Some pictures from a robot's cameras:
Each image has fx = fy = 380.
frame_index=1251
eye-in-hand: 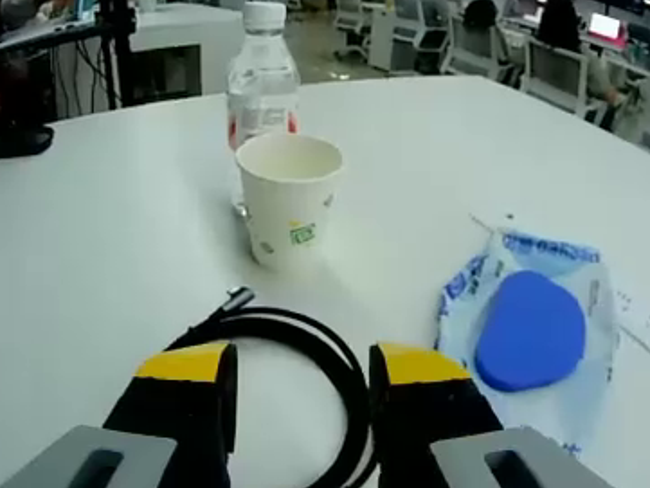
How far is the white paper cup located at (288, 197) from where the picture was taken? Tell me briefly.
About 9.3 in from the camera.
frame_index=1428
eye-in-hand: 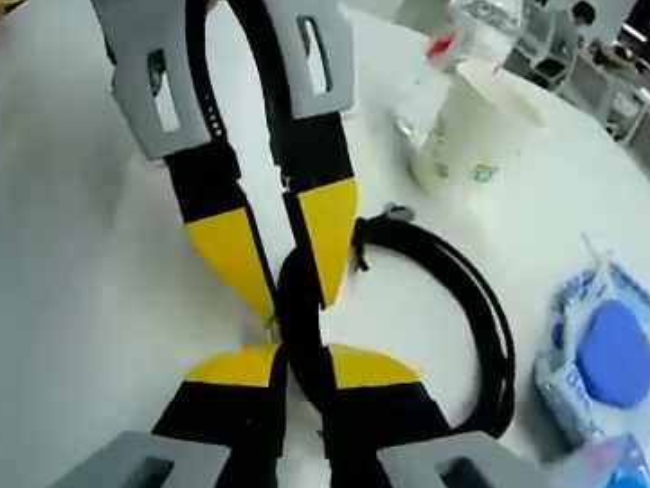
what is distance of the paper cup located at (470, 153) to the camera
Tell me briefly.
About 9.0 in.
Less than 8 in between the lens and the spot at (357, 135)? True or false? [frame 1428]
false
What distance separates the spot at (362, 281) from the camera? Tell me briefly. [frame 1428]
About 7.7 in from the camera.
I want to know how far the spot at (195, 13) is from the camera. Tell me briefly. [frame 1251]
It's about 77.2 in away.
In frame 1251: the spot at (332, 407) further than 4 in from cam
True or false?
true
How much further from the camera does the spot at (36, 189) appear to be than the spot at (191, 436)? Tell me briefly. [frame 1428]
Roughly 3.2 in farther from the camera.
